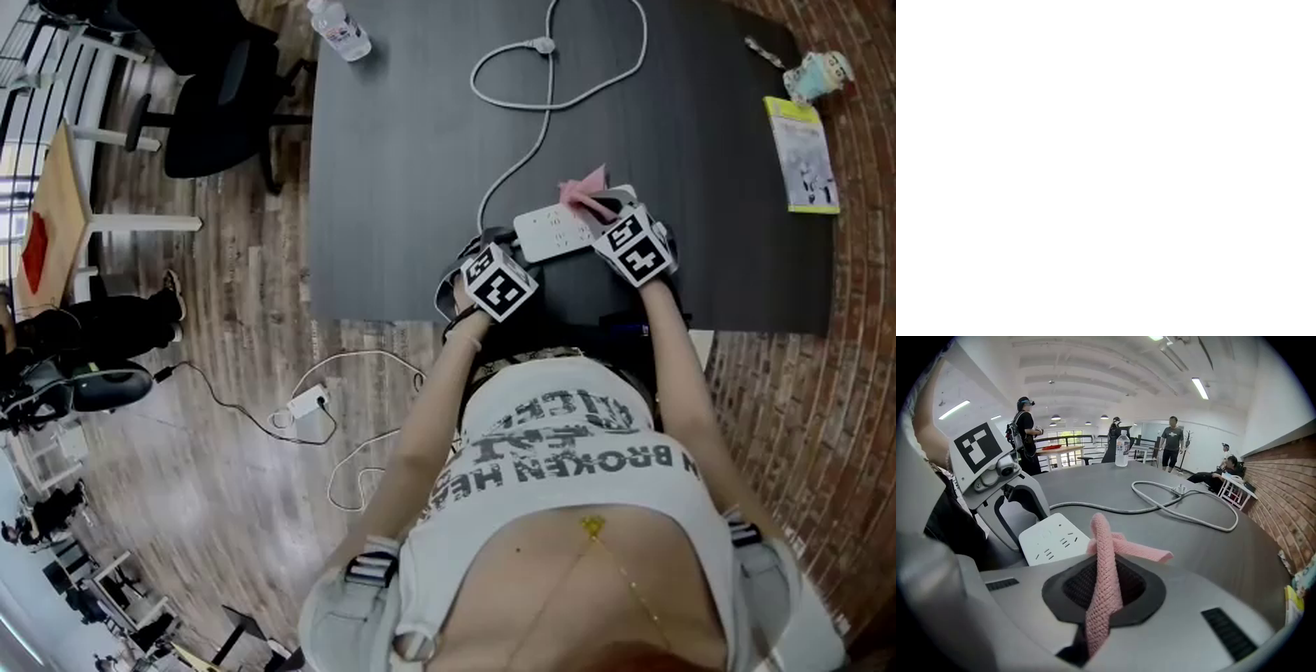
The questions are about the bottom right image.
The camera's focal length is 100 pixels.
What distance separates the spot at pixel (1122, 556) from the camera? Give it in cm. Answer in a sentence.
The distance between the lens and the spot at pixel (1122, 556) is 8.8cm.
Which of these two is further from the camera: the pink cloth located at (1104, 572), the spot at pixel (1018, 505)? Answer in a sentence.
Out of the pink cloth located at (1104, 572) and the spot at pixel (1018, 505), the one further from the camera is the spot at pixel (1018, 505).
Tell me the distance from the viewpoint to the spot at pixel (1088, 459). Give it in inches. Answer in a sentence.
The estimated depth of the spot at pixel (1088, 459) from the camera is 57.1in.
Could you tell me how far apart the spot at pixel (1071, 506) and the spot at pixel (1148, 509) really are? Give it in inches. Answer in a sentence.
Measured in 3D, the distance from the spot at pixel (1071, 506) to the spot at pixel (1148, 509) is 7.6in.
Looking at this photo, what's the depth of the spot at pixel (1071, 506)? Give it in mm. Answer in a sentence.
In this image, the depth of the spot at pixel (1071, 506) is roughly 237mm.
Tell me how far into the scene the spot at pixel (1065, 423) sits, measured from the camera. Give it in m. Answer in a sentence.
From the lens, the spot at pixel (1065, 423) is about 4.038m away.
